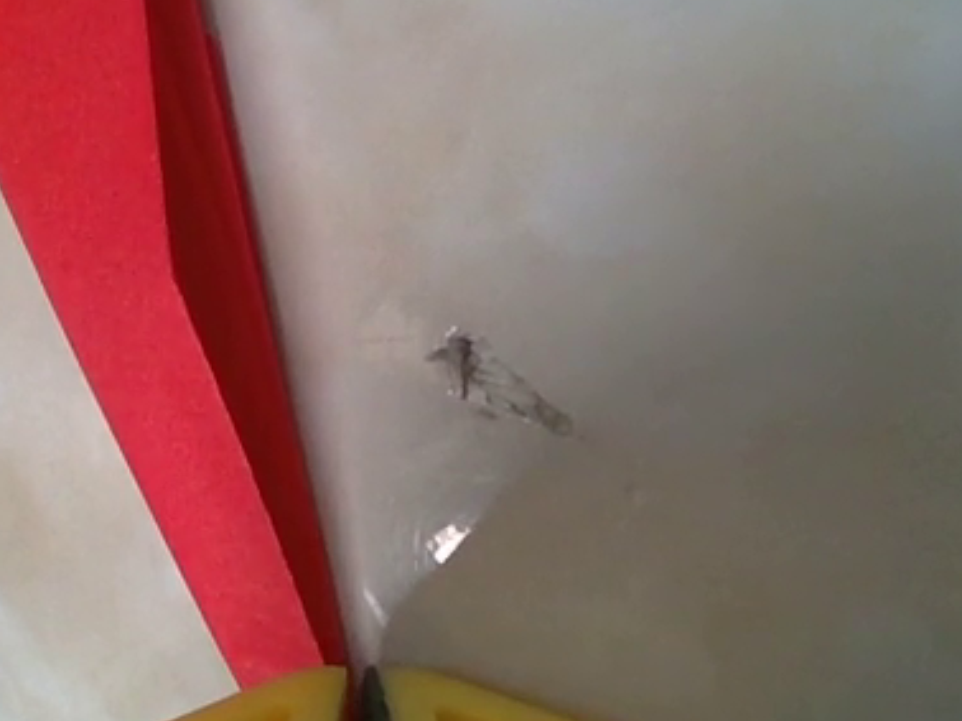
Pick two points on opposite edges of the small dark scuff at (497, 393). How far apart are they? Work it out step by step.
True size ~ 1.0 cm
Edges: (438, 344), (534, 424)
Size in the image = sqrt((534 - 438)**2 + (424 - 344)**2) = 125 px
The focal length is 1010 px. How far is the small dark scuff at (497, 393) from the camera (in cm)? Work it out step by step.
Depth = focal length * true size / size in the image = 1010 * 1.0 / 125 = 8.1 cm
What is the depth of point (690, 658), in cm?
7.4
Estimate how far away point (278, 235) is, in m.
0.092
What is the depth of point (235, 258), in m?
0.092
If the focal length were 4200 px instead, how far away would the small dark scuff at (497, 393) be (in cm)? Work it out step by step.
Depth = focal length * true size / size in the image = 4200 * 1.0 / 125 = 33.6 cm
